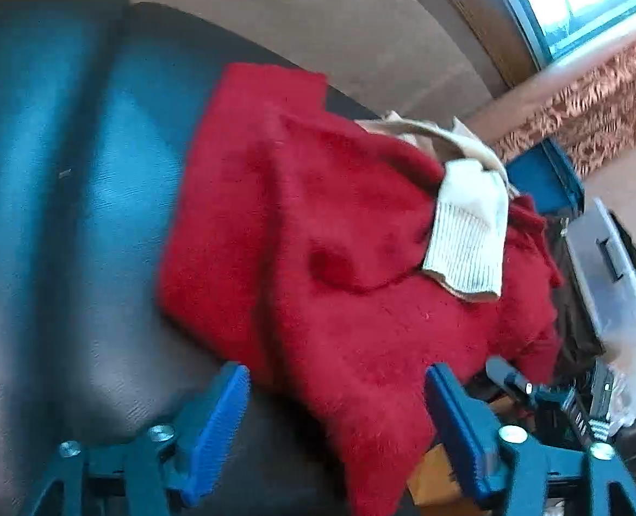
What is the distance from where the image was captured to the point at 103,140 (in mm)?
206

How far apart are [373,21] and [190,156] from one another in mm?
586

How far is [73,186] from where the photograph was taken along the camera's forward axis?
0.582 feet

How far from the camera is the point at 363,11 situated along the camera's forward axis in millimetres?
563

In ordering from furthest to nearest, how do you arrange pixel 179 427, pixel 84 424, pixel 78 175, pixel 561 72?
pixel 561 72 → pixel 78 175 → pixel 84 424 → pixel 179 427

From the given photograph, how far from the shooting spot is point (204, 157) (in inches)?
10.03

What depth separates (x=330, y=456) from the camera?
212 millimetres

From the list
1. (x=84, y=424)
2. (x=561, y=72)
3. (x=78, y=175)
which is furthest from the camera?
(x=561, y=72)

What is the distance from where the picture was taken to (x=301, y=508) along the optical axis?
7.04 inches

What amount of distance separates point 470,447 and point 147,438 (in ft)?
0.28

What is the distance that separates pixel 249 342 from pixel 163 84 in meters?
0.26

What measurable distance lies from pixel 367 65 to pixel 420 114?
240 mm

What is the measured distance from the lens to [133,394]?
0.15 metres

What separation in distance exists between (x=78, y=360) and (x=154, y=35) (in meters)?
0.36

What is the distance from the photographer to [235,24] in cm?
53.9

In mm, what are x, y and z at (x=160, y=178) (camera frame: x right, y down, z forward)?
(-120, -61, 231)

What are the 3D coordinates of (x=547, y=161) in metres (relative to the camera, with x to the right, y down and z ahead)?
(0.679, -0.300, 0.806)

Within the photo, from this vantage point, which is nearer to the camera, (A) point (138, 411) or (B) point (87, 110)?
(A) point (138, 411)

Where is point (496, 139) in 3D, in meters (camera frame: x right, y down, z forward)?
(0.483, -0.331, 0.787)

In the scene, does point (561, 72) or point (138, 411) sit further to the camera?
point (561, 72)

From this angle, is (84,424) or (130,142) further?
(130,142)

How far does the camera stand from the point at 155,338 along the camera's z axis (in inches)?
7.02

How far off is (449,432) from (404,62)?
32.44 inches
